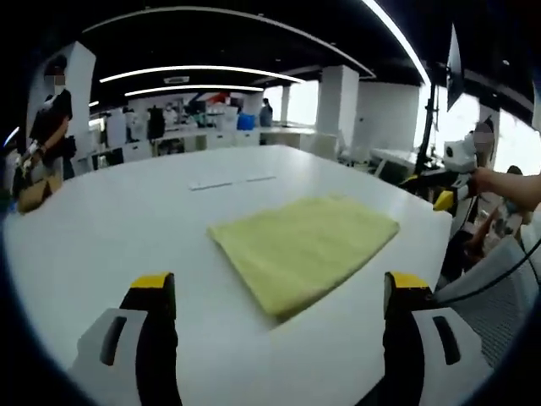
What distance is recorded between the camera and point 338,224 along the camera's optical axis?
36.7cm

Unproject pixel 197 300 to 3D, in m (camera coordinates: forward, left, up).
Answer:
(0.182, 0.101, -0.127)

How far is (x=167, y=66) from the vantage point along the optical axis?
3125 millimetres

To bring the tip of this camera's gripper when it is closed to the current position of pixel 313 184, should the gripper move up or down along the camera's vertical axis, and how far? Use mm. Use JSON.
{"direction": "up", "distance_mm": 98}

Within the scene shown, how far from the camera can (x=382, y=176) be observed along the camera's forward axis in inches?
92.97

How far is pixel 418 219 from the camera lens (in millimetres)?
404

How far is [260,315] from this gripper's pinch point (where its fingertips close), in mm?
101

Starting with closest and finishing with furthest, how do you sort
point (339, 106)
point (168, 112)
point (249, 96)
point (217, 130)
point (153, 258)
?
point (153, 258)
point (217, 130)
point (339, 106)
point (168, 112)
point (249, 96)

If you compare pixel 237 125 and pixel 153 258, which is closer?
pixel 153 258

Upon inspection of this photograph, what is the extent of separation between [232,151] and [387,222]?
0.856 metres

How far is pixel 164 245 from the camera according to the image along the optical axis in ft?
0.853

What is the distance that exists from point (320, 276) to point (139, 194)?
534 millimetres

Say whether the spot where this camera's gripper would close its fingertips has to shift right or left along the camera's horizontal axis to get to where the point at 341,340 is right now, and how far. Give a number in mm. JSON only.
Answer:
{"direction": "right", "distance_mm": 73}

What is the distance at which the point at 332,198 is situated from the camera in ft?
1.586

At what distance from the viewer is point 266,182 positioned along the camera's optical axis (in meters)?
0.571

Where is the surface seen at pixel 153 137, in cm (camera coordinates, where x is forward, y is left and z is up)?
(173.3, 154.7, 76.5)

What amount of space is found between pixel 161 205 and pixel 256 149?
2.593ft

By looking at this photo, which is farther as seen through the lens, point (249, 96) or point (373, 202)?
point (249, 96)

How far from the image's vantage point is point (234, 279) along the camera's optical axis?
0.731 feet

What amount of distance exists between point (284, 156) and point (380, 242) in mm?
716

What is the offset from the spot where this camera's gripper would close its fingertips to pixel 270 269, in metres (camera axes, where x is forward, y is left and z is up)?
(0.121, 0.009, -0.051)

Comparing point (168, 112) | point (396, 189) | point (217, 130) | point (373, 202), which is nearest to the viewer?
point (373, 202)

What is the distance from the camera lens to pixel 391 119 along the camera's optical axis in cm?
375.7

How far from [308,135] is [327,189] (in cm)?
277.6

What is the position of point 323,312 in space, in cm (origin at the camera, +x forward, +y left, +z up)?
(18.3, -5.5, -13.8)

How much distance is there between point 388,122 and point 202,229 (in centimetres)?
515.3

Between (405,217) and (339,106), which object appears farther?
(339,106)
